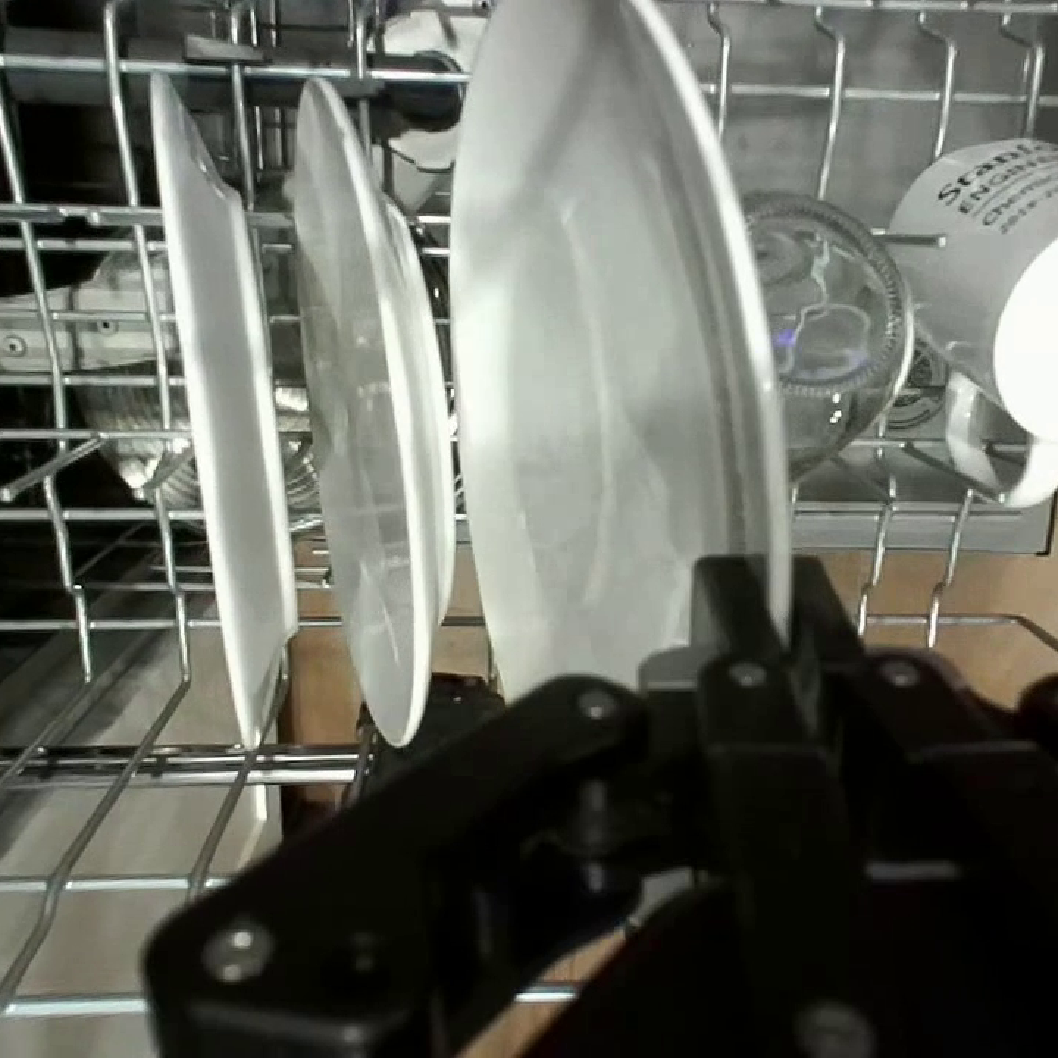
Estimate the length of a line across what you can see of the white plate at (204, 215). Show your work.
True span ≈ 15.0 cm
Opposite edges: (194, 127), (272, 697)
Span in pixels = √((272 − 194)² + (697 − 127)²) = 575 px
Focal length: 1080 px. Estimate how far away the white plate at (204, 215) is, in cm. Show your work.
Depth = focal length × true span ÷ span in pixels = 1080 × 15.0 ÷ 575 = 28.2 cm
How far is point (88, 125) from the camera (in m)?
0.396
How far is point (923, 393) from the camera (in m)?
0.430
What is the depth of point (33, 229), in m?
0.386
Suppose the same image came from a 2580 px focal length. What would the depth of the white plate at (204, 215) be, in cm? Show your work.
Depth = focal length × true span ÷ span in pixels = 2580 × 15.0 ÷ 575 = 67.3 cm
